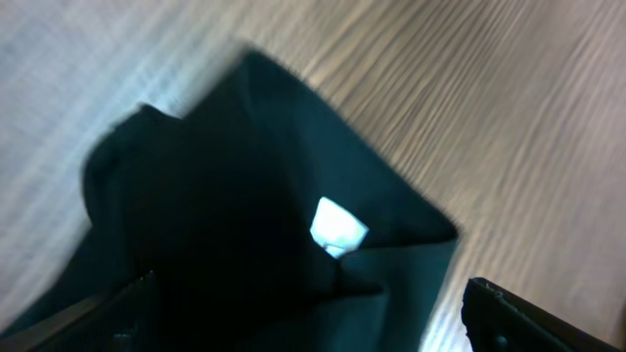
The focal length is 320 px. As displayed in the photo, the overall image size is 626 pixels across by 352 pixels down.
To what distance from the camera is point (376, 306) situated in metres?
0.203

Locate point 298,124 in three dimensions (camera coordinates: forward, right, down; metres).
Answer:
(0.194, -0.009, -0.032)

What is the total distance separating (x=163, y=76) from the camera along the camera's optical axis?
173 millimetres

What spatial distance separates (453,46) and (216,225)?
0.686 ft

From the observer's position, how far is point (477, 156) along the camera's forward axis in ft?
0.781

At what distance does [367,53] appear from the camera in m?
0.212

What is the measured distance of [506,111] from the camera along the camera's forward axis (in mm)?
249

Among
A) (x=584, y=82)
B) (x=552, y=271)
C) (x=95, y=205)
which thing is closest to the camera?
(x=95, y=205)

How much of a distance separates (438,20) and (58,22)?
23.5cm

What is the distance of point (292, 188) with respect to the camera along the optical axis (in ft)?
0.625

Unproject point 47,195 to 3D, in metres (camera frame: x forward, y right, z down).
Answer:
(0.154, -0.131, 0.009)

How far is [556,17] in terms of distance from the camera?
0.271 metres

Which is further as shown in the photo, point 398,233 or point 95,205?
point 398,233

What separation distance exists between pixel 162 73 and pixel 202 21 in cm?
3.9

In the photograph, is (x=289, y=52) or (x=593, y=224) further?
(x=593, y=224)

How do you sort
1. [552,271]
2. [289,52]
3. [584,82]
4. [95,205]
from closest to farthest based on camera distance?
1. [95,205]
2. [289,52]
3. [552,271]
4. [584,82]

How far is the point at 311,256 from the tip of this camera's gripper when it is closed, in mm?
99

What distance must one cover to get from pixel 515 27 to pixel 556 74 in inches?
2.19

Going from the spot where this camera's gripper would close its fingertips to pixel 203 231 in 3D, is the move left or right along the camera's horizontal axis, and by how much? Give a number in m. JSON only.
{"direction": "left", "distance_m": 0.060}

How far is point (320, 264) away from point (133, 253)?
0.339ft

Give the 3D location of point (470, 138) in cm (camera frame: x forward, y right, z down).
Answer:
(23.7, 11.7, -2.9)

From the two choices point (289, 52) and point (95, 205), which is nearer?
point (95, 205)

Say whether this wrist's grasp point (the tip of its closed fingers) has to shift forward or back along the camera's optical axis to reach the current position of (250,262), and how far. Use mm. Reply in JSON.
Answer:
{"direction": "forward", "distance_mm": 88}

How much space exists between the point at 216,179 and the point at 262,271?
59mm

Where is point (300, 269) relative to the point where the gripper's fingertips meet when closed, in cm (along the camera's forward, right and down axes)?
(9.6, -0.7, 2.2)

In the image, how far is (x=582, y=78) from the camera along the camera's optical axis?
278 millimetres

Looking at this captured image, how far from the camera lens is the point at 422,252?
0.711 ft
